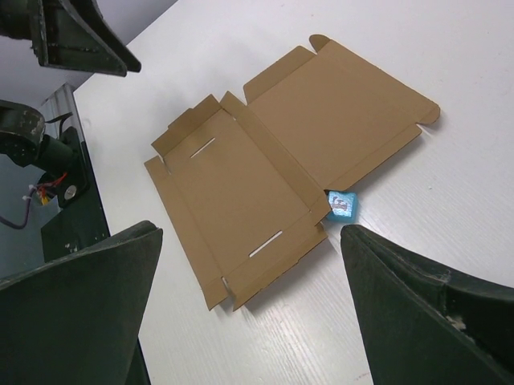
When sorting by increasing size, is it an error if the small blue cube at (343, 204) comes earlier than the cardboard at (245, 172)?
No
Should a claim that the cardboard at (245, 172) takes up more space than the small blue cube at (343, 204) be corrected?
No
